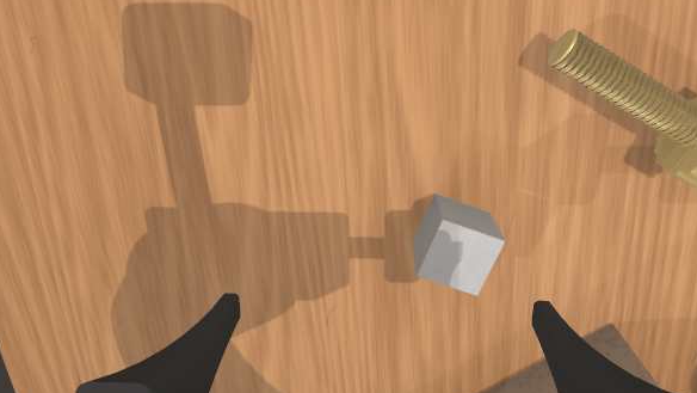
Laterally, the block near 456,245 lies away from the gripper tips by 1.1 inches to the right.
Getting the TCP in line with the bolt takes 4.7 inches to the right and 1.6 inches up.
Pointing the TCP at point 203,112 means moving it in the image up.
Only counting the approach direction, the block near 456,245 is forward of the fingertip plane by 2.0 inches.
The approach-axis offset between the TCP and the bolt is 2.2 inches.
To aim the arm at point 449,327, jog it 1.3 inches to the right and 2.7 inches down.
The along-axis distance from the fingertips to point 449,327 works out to 3.0 inches.
